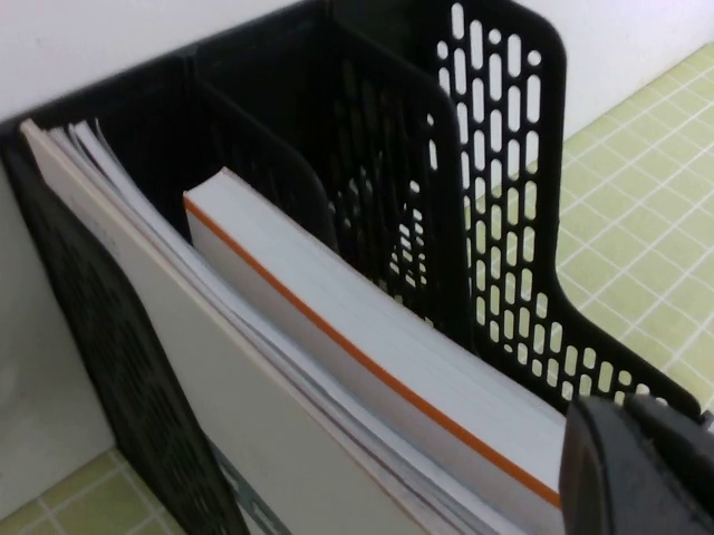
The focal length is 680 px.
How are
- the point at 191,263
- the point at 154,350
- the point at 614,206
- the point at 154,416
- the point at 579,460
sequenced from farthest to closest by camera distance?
the point at 614,206, the point at 154,416, the point at 154,350, the point at 191,263, the point at 579,460

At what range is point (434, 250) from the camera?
0.358 meters

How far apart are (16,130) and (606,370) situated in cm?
36.5

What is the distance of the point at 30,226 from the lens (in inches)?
11.81

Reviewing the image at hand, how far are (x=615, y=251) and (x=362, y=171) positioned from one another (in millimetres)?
344

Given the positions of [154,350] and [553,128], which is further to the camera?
[553,128]

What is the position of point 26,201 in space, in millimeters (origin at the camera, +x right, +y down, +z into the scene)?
(-135, -30, 277)

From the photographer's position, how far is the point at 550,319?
1.433 ft

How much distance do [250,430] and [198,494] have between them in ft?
0.455

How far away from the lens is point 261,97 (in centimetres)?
32.3

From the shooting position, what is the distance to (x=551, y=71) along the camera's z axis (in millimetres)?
338

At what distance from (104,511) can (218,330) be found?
0.327 meters

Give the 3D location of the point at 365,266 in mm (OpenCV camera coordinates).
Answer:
(4, -4, 415)

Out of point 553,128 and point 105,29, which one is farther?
point 553,128

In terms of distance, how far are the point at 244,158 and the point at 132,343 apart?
0.086m

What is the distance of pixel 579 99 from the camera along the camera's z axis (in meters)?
0.688

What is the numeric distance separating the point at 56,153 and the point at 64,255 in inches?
2.73

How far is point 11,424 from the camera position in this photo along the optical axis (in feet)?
1.266

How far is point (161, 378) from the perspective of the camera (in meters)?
0.260

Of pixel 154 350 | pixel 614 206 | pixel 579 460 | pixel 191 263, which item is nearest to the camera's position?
pixel 579 460

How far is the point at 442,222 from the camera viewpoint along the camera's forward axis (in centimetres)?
34.0

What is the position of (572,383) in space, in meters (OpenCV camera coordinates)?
(0.142, 0.073, 0.455)
